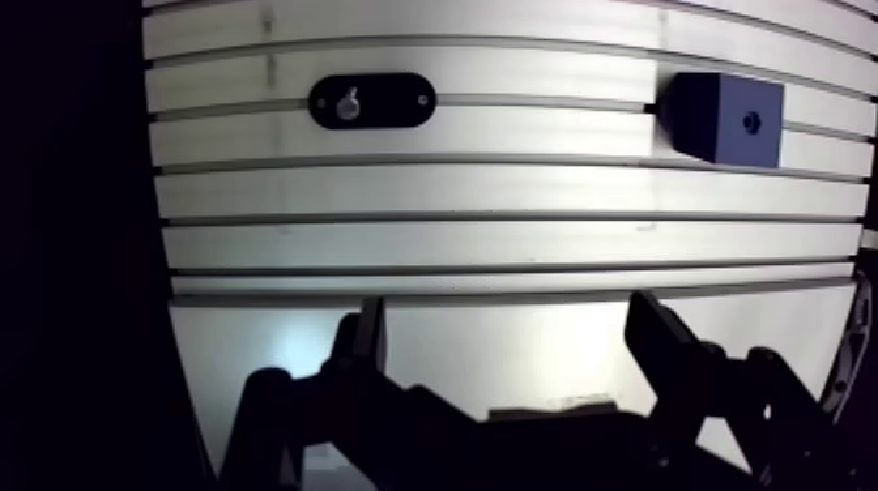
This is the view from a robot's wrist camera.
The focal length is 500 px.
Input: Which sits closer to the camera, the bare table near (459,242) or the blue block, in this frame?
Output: the blue block
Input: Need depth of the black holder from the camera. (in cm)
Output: 38.9 cm
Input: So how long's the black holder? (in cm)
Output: 10.5 cm
